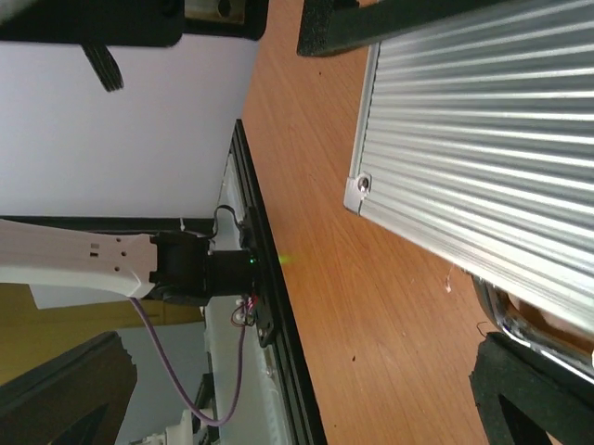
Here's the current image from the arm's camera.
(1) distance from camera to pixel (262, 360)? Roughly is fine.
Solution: 50 centimeters.
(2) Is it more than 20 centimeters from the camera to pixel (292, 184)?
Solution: Yes.
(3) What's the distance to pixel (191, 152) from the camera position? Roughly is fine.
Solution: 71 centimeters.
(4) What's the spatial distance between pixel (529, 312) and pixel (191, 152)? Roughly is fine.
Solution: 66 centimeters.
